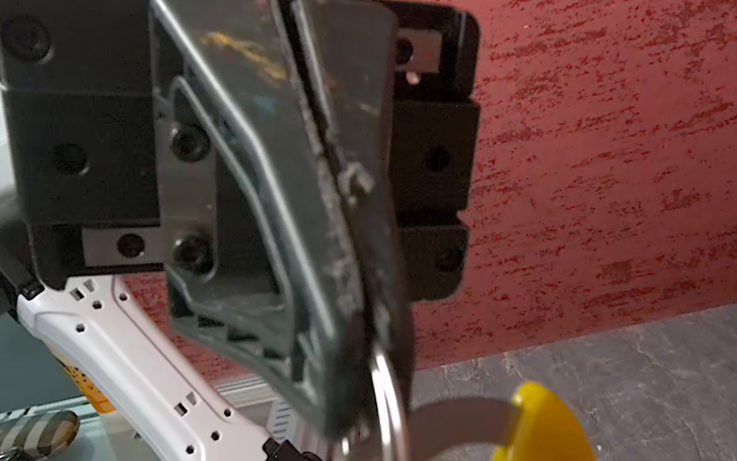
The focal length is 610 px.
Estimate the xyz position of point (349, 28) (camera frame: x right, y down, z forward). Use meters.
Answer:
(-0.003, -0.034, 0.112)

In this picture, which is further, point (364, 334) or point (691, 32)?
point (691, 32)

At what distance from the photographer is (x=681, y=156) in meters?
0.638

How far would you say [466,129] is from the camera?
0.150m

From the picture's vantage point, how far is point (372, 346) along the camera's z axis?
6.8 centimetres

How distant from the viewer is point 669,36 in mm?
588

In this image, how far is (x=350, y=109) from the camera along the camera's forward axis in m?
0.094

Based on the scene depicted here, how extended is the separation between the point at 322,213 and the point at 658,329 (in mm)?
672

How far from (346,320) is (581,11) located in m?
0.598

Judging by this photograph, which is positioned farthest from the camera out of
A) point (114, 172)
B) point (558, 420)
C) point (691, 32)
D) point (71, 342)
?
point (691, 32)

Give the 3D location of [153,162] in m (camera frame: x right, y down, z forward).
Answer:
(-0.044, -0.013, 0.131)

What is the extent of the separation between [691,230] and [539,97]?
24.1 centimetres

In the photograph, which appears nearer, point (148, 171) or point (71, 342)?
point (148, 171)

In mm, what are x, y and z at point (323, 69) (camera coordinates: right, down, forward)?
(-7, -24, 100)

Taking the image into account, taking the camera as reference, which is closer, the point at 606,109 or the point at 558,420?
the point at 558,420

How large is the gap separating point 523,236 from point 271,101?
0.633 metres

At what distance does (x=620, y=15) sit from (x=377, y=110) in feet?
1.883

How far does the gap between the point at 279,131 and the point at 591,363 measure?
62.8cm

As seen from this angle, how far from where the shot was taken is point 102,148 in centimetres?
12.6

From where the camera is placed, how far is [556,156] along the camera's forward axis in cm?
64.8

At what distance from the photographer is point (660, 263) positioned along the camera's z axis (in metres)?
0.696

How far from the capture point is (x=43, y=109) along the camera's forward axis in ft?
0.392

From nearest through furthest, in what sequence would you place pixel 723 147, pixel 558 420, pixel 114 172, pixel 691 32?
1. pixel 558 420
2. pixel 114 172
3. pixel 691 32
4. pixel 723 147
